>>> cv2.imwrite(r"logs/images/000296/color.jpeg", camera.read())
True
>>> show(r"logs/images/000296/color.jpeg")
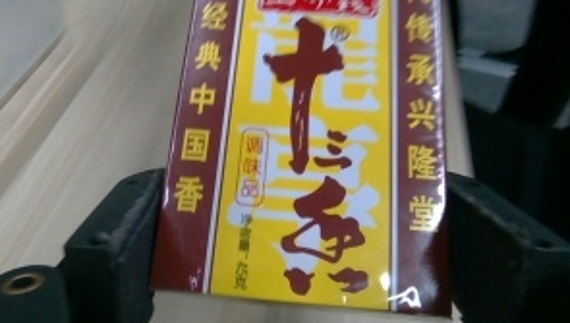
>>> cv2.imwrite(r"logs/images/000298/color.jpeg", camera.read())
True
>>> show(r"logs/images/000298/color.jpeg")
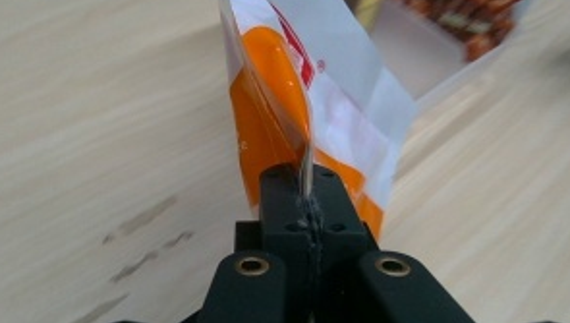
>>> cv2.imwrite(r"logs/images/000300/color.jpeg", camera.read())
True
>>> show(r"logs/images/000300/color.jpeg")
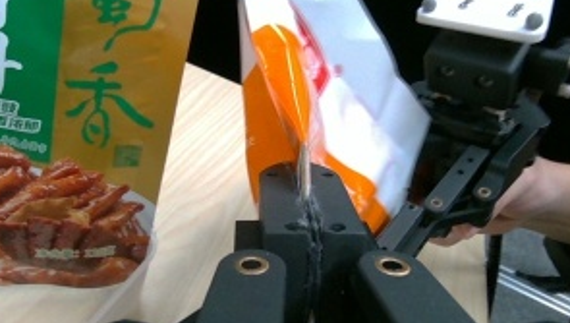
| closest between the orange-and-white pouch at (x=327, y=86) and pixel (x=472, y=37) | The orange-and-white pouch at (x=327, y=86). |
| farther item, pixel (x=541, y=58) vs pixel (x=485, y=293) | Pixel (x=485, y=293). |
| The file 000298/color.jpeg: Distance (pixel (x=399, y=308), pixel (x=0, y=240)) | 23.5 cm. |
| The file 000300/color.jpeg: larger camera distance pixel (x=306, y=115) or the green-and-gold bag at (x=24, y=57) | The green-and-gold bag at (x=24, y=57). |
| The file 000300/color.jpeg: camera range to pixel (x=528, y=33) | 18.8 cm. |
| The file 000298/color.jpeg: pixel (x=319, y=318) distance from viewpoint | 8.3 cm. |
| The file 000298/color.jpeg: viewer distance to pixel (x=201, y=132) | 29.6 cm. |
